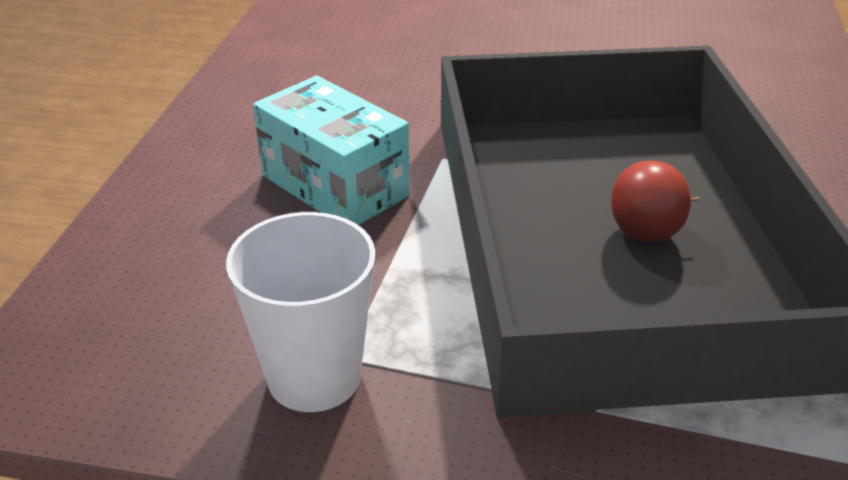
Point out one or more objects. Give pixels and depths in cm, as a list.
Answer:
- box [333,149]: 72.5 cm

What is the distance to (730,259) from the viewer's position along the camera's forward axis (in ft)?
2.388

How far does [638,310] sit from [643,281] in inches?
1.38

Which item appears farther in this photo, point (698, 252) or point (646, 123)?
point (646, 123)

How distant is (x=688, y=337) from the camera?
569 millimetres

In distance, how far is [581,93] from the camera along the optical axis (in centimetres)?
88.2

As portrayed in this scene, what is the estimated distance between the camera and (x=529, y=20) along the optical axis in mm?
1093

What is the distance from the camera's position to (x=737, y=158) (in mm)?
801

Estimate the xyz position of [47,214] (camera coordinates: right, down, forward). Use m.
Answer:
(-0.879, -0.060, 2.112)

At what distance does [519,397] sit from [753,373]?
0.155 m

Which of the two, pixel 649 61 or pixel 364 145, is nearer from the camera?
pixel 364 145

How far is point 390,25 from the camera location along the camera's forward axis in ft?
3.553

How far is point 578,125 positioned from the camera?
893mm

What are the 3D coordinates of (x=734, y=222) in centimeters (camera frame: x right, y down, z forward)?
(26.3, -1.5, 76.7)

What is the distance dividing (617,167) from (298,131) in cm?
29.6

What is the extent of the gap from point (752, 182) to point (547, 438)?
1.070ft

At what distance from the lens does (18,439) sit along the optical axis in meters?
0.588

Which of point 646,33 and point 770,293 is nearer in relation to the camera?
point 770,293
